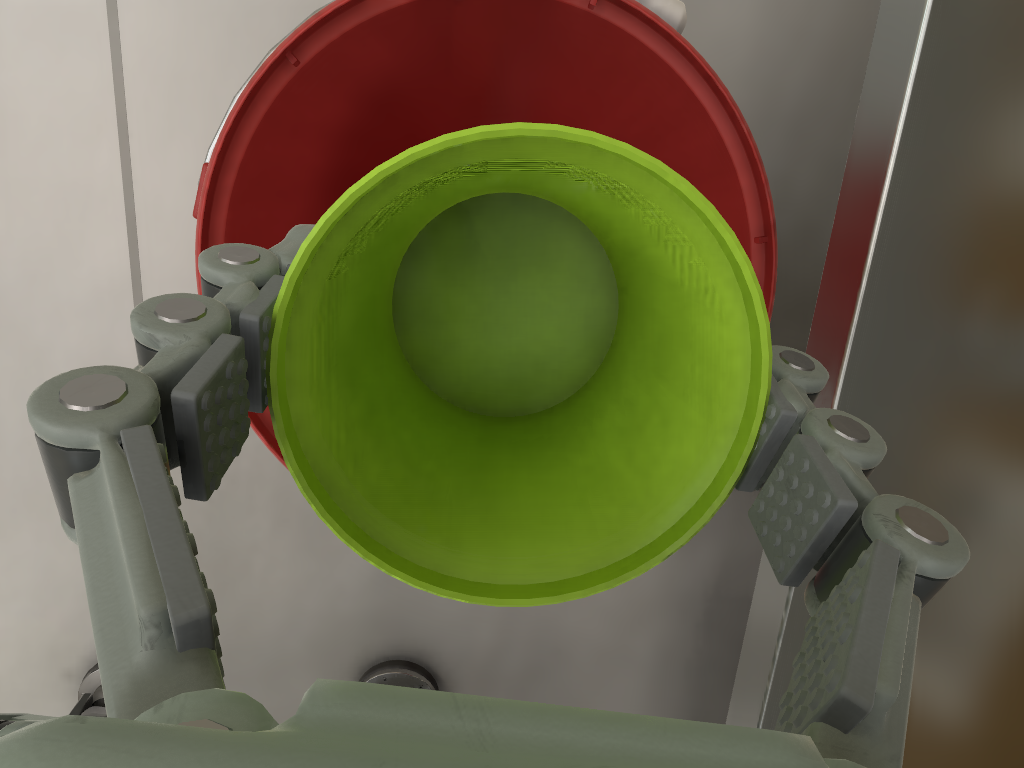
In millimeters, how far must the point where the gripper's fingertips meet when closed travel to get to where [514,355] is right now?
56

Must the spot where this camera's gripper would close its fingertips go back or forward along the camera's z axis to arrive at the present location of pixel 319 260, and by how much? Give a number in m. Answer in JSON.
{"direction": "back", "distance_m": 0.035}

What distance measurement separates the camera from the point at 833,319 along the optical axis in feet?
1.09

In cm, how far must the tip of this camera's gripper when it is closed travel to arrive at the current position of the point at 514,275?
5.2

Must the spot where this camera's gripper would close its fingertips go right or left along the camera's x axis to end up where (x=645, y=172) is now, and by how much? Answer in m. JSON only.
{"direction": "right", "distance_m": 0.023}

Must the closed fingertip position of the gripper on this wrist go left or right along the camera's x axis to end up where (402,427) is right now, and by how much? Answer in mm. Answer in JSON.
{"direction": "left", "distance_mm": 33}

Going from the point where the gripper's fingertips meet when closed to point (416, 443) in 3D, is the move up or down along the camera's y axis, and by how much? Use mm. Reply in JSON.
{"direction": "down", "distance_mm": 33}

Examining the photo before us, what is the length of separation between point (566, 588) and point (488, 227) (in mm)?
113

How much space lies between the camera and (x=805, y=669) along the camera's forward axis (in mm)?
88

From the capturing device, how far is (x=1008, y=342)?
12.76 inches

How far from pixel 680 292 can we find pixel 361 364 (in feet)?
0.28

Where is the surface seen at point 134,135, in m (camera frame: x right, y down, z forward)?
(-0.313, -0.206, 0.500)

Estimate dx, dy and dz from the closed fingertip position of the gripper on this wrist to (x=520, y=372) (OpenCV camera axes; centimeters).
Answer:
(0.1, 1.2, 5.8)

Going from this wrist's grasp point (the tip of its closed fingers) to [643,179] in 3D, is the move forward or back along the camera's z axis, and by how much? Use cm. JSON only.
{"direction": "back", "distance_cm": 3.7}

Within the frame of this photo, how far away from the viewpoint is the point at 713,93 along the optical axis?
27.9 centimetres

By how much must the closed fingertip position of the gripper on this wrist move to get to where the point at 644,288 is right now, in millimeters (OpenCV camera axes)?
(36, -11, 22)

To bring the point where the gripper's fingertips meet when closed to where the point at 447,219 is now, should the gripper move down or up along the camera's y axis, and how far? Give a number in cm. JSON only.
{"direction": "up", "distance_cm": 3.6}

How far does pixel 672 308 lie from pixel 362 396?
83 mm

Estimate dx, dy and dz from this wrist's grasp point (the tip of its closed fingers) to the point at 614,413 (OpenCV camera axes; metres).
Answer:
(0.029, 0.025, 0.031)

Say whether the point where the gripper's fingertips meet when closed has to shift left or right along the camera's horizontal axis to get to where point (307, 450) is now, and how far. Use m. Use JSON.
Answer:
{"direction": "left", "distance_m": 0.044}
